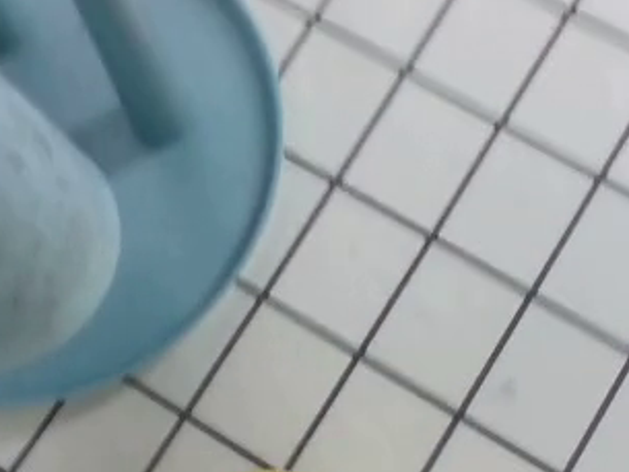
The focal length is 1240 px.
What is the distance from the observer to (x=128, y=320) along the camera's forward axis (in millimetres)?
450

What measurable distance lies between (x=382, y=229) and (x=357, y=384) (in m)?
0.061

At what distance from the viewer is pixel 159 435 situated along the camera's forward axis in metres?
0.437

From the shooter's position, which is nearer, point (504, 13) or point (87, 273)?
point (87, 273)

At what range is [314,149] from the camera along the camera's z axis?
47.6 cm

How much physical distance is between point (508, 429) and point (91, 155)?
18.7 cm

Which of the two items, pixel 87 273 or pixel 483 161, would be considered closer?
pixel 87 273

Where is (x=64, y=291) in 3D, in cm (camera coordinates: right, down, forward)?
(-7.6, 1.7, 38.0)

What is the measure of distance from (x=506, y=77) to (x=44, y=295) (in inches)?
7.99

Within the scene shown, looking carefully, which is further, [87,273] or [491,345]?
[491,345]

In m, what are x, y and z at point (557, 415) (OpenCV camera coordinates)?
(0.085, 0.063, 0.431)

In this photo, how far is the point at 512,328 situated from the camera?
1.457 feet

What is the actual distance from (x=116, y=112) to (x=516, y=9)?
16.0 centimetres

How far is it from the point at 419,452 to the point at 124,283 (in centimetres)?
12.4

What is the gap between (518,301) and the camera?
0.449 meters

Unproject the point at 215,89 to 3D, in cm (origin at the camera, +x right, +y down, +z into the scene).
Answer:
(-3.8, -5.6, 48.5)

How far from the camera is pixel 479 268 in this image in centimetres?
45.5

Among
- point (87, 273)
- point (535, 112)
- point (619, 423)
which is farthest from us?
point (535, 112)

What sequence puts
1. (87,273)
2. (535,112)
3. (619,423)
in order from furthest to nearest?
(535,112) > (619,423) > (87,273)

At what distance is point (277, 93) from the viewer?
18.88 inches

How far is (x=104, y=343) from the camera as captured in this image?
44.7cm

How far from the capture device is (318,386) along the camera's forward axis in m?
0.441

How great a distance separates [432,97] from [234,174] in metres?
0.081
